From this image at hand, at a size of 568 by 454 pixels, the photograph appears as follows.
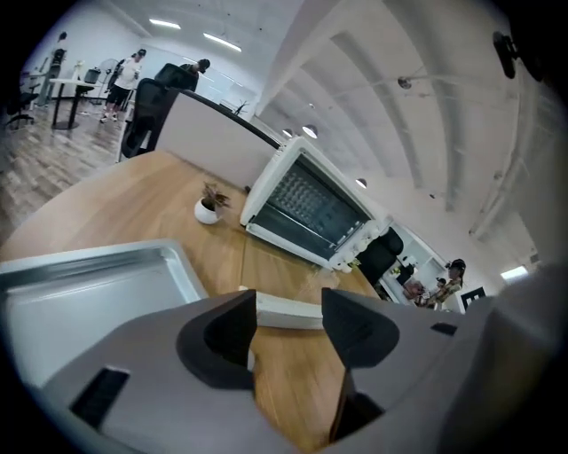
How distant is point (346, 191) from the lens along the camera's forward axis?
0.330 meters

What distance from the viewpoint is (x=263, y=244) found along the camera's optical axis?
0.361 m

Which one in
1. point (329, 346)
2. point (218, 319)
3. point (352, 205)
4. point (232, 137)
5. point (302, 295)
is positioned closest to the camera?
point (218, 319)

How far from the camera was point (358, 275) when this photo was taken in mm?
678

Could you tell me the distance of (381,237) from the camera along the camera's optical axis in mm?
1074

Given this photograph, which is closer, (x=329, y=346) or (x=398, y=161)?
(x=329, y=346)

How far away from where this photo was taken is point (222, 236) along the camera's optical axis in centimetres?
28.3

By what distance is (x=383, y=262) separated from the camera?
3.738ft

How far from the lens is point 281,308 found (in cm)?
17.4

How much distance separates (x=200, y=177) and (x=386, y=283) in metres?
1.689

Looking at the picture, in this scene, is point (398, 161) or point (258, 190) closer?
point (258, 190)

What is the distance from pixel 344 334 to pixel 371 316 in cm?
2.7

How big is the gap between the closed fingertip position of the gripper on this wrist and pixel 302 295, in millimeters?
217

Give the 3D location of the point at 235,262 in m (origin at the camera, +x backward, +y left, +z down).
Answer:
(-0.253, 0.103, 0.075)

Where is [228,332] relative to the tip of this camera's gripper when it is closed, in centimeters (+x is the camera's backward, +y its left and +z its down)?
(5.7, 3.7, 0.0)

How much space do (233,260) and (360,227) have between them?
395mm

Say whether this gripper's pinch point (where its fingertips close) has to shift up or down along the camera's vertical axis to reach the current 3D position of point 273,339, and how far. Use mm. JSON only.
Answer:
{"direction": "down", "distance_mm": 127}

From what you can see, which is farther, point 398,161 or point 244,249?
point 398,161

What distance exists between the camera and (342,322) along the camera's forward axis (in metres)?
0.066

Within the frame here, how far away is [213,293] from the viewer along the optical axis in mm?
176

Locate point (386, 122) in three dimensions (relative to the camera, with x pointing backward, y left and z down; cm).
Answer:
(-250.5, -260.2, -268.9)

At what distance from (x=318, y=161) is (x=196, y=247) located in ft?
0.997

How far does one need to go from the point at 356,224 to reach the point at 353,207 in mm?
62

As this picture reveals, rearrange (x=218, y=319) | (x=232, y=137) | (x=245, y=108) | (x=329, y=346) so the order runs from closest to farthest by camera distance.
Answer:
(x=218, y=319) < (x=329, y=346) < (x=232, y=137) < (x=245, y=108)

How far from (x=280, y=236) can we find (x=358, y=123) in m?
4.848

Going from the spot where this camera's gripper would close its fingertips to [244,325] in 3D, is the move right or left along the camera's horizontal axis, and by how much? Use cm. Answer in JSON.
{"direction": "left", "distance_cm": 3.4}

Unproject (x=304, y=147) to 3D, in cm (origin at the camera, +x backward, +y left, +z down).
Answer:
(-25.7, -3.7, -16.3)
